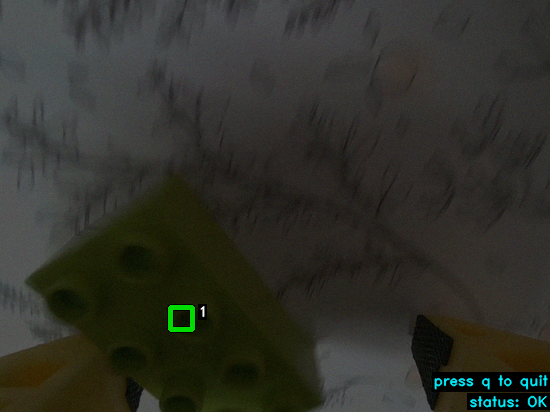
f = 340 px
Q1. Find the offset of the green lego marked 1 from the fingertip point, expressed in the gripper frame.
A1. 2.0 centimetres left, 2.4 centimetres up, 2.0 centimetres back

